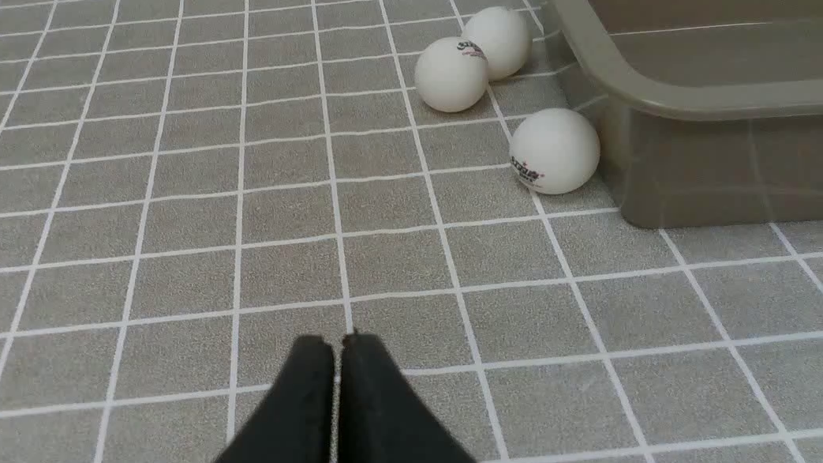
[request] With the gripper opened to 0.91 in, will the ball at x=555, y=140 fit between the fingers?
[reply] no
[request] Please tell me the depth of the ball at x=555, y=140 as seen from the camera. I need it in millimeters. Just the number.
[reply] 335
